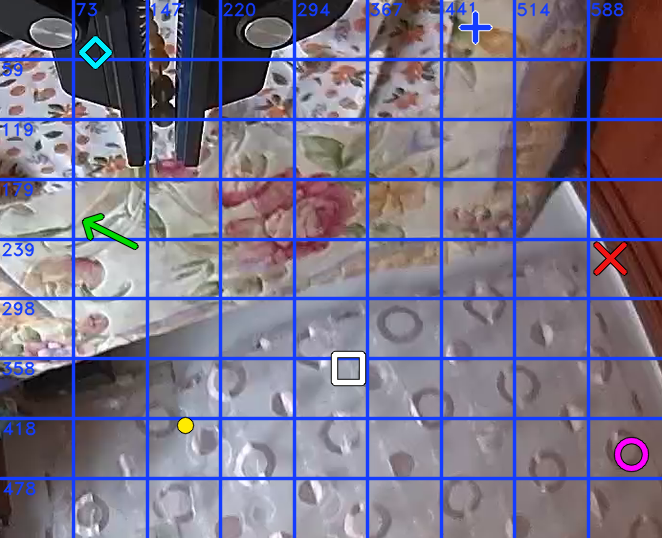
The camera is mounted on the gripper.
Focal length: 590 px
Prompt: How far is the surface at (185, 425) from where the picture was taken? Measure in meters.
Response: 2.00 m

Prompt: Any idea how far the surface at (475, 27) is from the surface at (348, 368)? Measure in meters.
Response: 1.44 m

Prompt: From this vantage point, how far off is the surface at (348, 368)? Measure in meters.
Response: 2.07 m

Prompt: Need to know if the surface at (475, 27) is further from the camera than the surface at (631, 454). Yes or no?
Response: no

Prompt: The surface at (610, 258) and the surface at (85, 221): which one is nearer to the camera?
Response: the surface at (85, 221)

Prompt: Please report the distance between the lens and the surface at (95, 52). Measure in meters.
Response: 0.08 m

